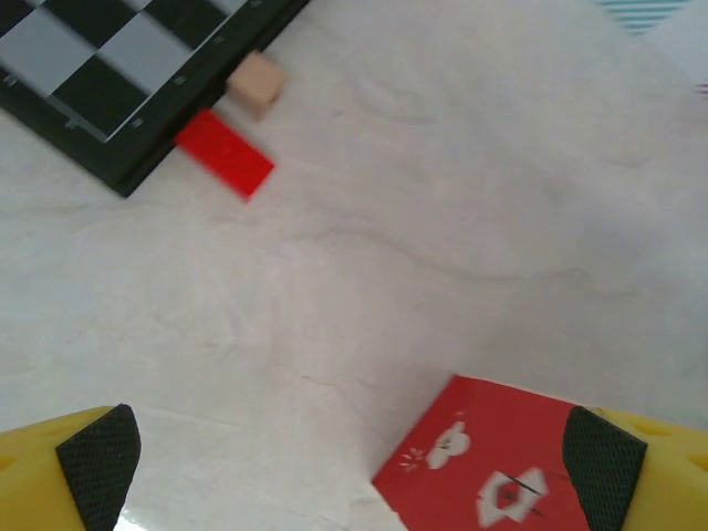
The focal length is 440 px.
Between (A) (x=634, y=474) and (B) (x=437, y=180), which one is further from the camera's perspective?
(B) (x=437, y=180)

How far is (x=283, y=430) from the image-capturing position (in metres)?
0.308

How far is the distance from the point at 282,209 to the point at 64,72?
0.158 meters

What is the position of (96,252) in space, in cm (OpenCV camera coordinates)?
(-16.8, -0.9, 28.8)

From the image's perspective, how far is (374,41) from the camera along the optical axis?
0.367 m

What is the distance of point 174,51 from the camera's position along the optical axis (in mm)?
278

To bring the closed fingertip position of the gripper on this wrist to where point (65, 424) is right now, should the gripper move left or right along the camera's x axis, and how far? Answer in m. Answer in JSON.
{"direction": "left", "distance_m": 0.054}

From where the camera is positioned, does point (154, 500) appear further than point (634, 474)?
Yes

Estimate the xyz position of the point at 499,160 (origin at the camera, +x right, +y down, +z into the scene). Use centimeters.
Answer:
(13.6, -9.5, 38.9)

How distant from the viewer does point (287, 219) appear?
328 mm

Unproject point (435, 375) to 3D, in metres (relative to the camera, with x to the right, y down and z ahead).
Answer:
(0.070, 0.087, 0.346)

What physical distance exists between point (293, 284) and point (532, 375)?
0.722ft

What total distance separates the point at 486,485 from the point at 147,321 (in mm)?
232

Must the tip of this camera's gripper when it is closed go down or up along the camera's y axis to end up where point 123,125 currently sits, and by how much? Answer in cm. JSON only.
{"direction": "up", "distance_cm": 12.2}

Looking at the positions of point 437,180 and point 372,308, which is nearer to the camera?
point 372,308

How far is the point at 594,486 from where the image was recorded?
84 millimetres

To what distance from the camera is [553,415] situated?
237mm

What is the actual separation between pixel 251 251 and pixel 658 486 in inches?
11.03

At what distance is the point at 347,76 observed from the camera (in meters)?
0.357

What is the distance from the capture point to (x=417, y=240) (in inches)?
14.02

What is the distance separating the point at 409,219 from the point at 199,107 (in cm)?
17.8

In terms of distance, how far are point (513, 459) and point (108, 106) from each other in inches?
12.24

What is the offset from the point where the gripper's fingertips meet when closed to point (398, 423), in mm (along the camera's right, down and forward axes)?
(38, 85, 240)

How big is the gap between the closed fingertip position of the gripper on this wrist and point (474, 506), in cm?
17.4

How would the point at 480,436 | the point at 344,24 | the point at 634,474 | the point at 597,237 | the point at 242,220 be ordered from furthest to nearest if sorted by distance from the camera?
the point at 597,237, the point at 344,24, the point at 242,220, the point at 480,436, the point at 634,474

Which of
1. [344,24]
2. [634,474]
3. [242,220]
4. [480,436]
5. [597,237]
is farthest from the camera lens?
[597,237]

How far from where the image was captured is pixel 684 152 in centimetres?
45.7
